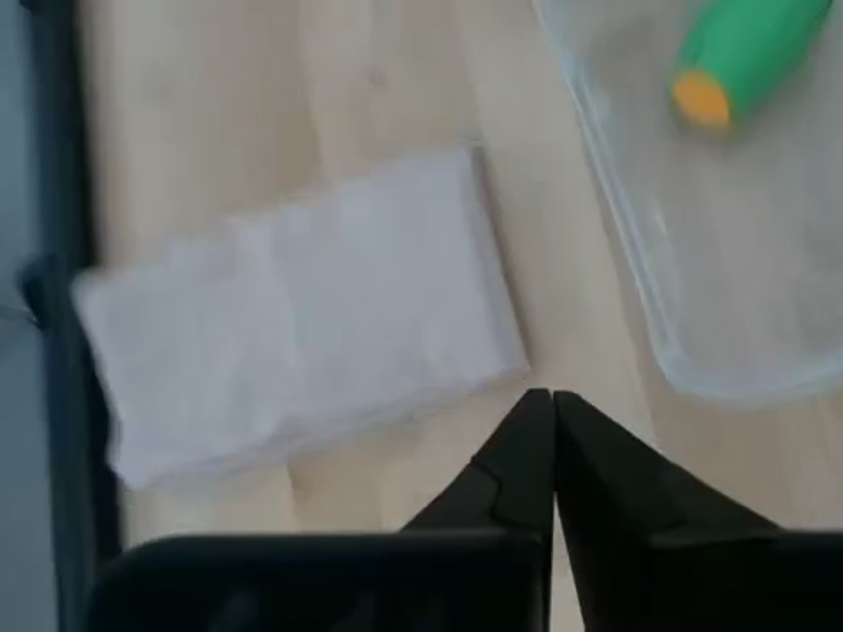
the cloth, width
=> 0.122 m
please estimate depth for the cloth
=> 0.284 m
